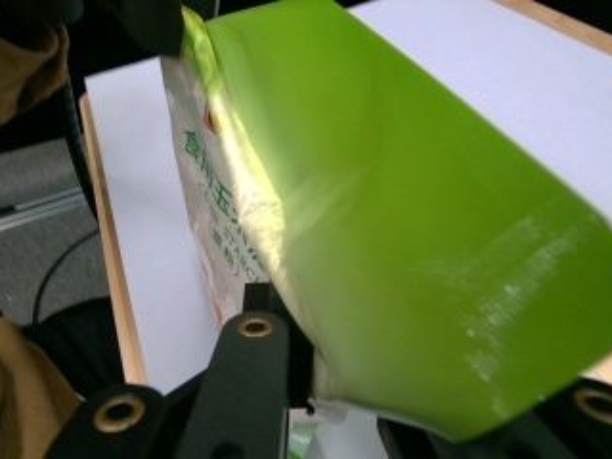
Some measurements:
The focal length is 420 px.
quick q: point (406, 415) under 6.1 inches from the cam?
yes
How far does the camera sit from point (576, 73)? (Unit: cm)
around 42.3 centimetres
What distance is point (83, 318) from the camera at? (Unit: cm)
around 36.7 centimetres
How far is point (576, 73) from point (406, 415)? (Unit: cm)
around 47.5 centimetres
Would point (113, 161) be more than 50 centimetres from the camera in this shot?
no
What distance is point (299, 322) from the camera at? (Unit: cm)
around 8.2 centimetres
